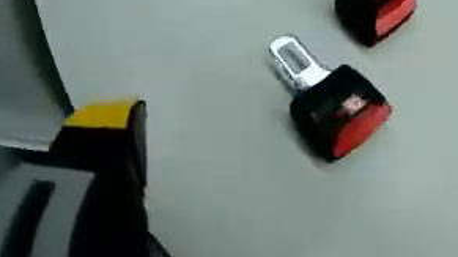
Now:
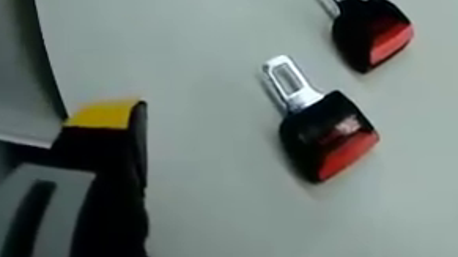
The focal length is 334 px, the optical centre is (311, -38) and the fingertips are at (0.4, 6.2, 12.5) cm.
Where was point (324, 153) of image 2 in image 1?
[336, 130]
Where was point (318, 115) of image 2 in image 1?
[328, 92]
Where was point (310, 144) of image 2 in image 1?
[323, 121]
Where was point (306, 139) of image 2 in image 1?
[318, 117]
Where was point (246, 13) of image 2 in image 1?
out of view
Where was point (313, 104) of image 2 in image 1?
[322, 81]
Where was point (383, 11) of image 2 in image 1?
out of view
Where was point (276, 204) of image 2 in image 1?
[288, 186]
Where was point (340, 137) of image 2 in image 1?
[348, 115]
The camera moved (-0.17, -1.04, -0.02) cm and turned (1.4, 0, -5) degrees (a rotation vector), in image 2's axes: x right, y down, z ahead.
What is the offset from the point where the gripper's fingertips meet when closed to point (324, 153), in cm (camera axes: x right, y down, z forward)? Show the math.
Same point in image 1: (336, 130)
Lens distortion: too large to triangulate
Depth ≈ 16.7 cm
Right of the camera ≈ 0.7 cm
Down from the camera ≈ 10.8 cm
Offset = (right, down, depth) − fingertips = (0.7, 10.8, 16.7) − (0.4, 6.2, 12.5) = (0.3, 4.6, 4.2) cm
If I closed now, would that point be between the fingertips? no
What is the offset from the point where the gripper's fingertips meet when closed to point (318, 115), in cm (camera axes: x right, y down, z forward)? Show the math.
Same point in image 1: (328, 92)
Lens distortion: too large to triangulate
Depth ≈ 18.5 cm
Right of the camera ≈ 0.5 cm
Down from the camera ≈ 9.2 cm
Offset = (right, down, depth) − fingertips = (0.5, 9.2, 18.5) − (0.4, 6.2, 12.5) = (0.1, 3.0, 6.0) cm
If I closed now, would that point be between the fingertips? no
